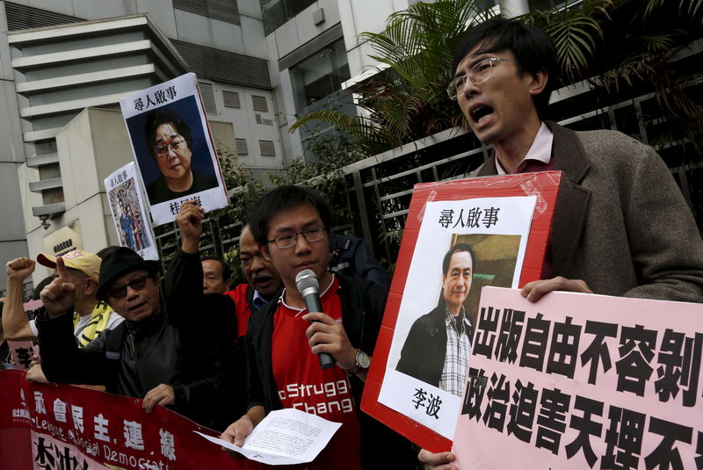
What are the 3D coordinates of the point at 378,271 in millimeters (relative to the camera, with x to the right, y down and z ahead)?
(149, 205, 2936)

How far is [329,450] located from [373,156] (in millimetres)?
2909

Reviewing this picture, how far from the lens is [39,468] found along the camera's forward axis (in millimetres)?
3172

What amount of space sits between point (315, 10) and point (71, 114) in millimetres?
8300

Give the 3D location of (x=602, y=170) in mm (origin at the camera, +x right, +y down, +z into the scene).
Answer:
(643, -164, 1353)

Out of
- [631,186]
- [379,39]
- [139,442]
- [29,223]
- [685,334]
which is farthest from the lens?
[29,223]

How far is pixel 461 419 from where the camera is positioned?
1226 millimetres

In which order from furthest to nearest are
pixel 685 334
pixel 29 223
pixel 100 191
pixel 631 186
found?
pixel 29 223 → pixel 100 191 → pixel 631 186 → pixel 685 334

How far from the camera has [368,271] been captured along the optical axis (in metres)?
2.95

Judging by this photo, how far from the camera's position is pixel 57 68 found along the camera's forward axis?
14891 mm

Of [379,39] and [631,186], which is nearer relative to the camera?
[631,186]

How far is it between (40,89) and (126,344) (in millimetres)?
14660

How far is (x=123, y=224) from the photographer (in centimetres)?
455

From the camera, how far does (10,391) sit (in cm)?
346

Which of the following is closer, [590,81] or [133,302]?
[133,302]

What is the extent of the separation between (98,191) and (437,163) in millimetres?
8615

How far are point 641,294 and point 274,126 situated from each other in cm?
2051

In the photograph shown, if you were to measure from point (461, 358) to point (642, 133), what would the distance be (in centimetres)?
231

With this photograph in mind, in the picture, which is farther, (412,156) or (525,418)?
(412,156)

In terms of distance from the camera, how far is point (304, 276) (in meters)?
1.81

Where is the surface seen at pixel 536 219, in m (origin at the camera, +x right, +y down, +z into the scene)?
(0.43, -0.04, 1.21)

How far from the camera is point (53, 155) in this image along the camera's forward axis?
496 inches

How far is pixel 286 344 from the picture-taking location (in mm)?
1955
